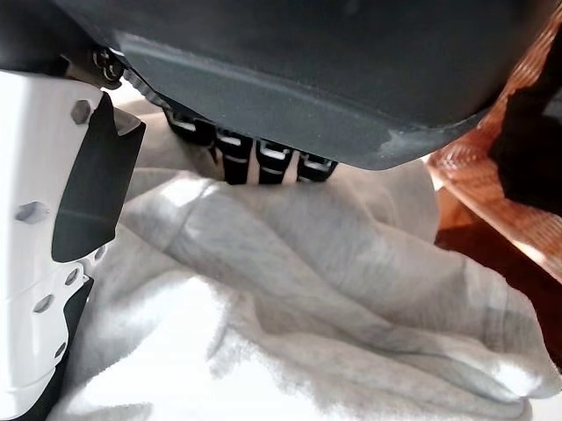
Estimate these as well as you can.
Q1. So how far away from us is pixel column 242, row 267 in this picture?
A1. 9.9 centimetres

